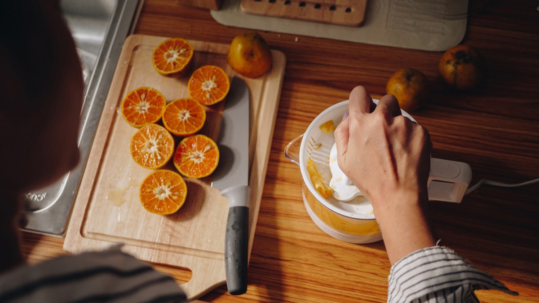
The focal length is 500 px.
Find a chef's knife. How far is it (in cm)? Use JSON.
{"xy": [235, 181], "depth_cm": 68.7}
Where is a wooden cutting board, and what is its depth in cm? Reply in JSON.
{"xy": [124, 177], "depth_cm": 70.9}
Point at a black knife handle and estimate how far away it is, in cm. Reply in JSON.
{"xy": [236, 249], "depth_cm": 63.5}
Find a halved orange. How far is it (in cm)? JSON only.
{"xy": [162, 192], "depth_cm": 68.2}
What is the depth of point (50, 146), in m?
0.40
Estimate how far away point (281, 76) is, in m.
0.75
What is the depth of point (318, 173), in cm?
61.7
